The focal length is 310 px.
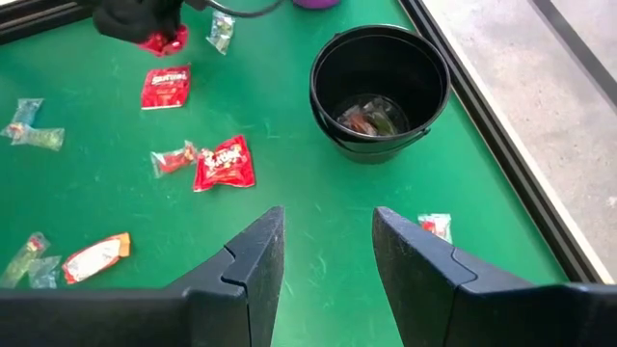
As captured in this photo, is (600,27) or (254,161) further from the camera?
(600,27)

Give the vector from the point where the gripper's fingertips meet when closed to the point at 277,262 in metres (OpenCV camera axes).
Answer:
(-0.019, 0.007, -0.021)

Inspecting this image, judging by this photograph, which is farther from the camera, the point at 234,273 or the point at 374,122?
the point at 374,122

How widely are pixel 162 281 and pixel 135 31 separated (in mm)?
303

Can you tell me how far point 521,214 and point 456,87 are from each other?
192 millimetres

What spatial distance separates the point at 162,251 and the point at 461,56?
0.500 m

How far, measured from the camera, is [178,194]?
1.419 feet

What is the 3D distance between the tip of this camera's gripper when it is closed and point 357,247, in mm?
293

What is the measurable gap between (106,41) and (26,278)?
0.391 metres

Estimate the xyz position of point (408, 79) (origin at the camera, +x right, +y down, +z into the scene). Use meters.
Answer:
(0.129, -0.117, 0.399)

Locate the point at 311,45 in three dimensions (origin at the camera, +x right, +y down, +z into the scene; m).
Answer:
(0.008, -0.200, 0.500)

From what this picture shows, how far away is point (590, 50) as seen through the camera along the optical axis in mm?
1382

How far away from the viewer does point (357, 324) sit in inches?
14.07

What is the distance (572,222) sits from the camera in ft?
1.197

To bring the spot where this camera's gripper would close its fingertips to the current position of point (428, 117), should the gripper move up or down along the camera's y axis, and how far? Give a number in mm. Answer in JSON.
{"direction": "up", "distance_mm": 81}

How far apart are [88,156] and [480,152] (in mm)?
560

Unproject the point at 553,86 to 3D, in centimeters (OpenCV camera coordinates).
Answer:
(106.1, -36.5, 133.6)

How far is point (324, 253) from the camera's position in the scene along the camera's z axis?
0.389 meters

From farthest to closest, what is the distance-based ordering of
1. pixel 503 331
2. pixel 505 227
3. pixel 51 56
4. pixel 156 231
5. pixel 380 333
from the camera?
pixel 51 56 > pixel 156 231 > pixel 505 227 > pixel 380 333 > pixel 503 331

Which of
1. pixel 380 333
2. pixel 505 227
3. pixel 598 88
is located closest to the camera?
pixel 380 333

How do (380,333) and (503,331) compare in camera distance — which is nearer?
(503,331)

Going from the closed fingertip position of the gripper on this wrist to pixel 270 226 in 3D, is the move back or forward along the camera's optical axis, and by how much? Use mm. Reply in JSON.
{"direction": "back", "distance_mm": 21}

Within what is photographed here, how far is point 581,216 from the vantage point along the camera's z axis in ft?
3.741

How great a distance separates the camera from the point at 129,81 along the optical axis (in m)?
0.507

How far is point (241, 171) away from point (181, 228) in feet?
0.359

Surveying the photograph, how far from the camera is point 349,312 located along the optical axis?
36.3 centimetres

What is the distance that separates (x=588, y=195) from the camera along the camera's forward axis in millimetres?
1166
